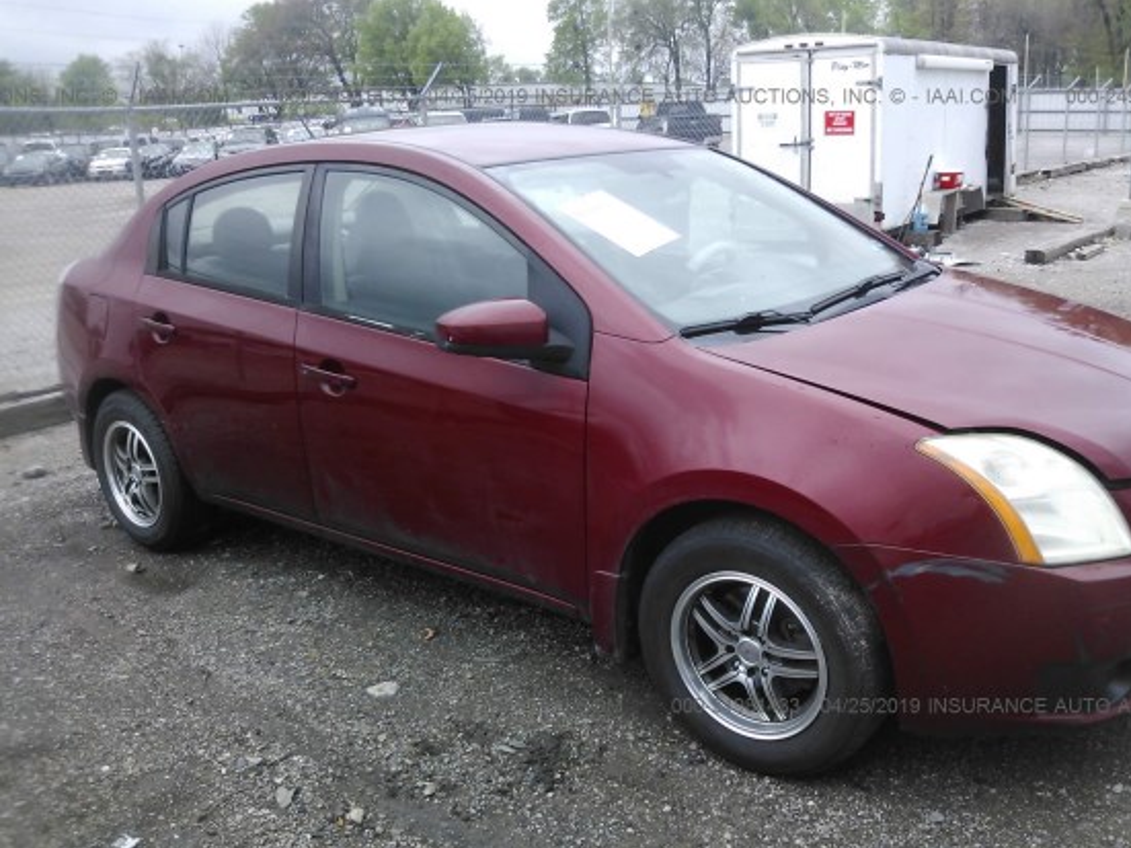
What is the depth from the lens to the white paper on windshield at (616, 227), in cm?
349.0
